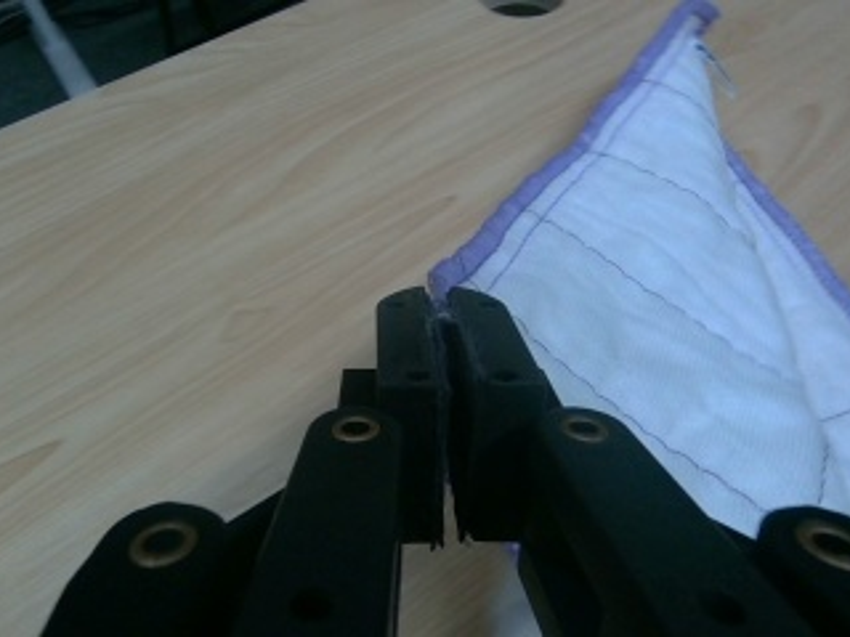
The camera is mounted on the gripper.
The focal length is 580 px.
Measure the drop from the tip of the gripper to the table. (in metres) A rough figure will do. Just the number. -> 0.08
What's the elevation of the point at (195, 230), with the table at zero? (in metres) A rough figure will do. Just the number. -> 0.00
